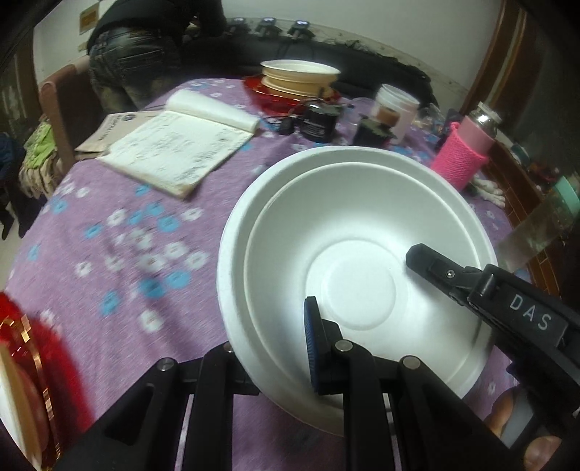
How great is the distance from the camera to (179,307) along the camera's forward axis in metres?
0.159

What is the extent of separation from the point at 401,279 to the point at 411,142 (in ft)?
1.376

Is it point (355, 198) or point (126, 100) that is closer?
point (355, 198)

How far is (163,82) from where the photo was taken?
480 millimetres

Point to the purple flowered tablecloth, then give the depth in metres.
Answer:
(119, 261), 0.167 metres

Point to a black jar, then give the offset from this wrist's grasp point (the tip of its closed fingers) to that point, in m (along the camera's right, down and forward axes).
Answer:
(319, 121), offset (0.049, -0.220, 0.166)

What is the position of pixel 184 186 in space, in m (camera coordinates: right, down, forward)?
(-0.108, -0.062, 0.213)

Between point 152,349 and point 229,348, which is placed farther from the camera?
point 152,349

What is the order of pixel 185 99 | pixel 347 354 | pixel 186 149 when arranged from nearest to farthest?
1. pixel 347 354
2. pixel 186 149
3. pixel 185 99

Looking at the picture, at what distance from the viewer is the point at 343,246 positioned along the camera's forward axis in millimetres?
146

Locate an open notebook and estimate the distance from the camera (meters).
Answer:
(174,151), 0.251 meters

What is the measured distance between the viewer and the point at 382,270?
0.141 metres

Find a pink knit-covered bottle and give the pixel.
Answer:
(464,155)

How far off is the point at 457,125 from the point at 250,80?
40.8 cm

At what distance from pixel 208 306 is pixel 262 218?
0.102 meters

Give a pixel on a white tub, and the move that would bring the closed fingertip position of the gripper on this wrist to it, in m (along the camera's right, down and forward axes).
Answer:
[395, 106], offset (0.195, -0.283, 0.178)

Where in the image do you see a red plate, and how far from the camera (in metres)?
(257, 95), 0.330 metres

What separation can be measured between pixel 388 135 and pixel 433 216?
0.725 ft

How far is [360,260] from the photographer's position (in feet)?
0.471

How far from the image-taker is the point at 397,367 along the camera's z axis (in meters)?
0.068

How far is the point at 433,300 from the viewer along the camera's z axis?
0.396 feet

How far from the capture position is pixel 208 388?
55 millimetres

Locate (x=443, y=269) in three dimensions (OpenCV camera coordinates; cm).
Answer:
(8.7, 1.4, 10.2)
